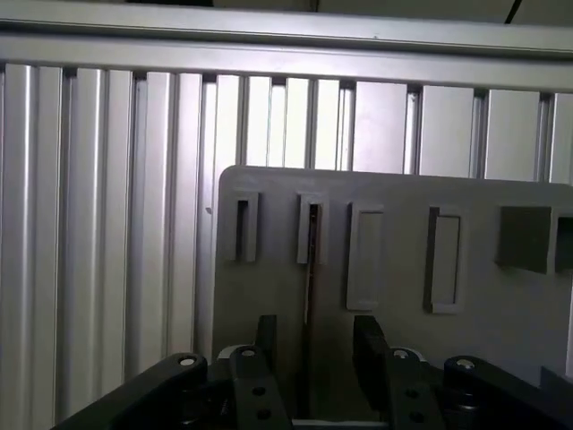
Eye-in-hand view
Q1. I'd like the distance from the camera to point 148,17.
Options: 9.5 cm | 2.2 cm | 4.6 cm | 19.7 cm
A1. 19.7 cm

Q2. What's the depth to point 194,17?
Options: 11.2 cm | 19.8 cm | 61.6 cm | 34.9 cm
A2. 19.8 cm

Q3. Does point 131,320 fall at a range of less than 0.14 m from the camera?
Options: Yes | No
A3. No

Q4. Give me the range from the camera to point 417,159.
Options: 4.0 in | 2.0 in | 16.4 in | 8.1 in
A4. 8.1 in

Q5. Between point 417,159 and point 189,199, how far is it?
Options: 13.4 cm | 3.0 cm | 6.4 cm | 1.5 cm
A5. 13.4 cm

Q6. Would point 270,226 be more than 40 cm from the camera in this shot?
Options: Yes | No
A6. No

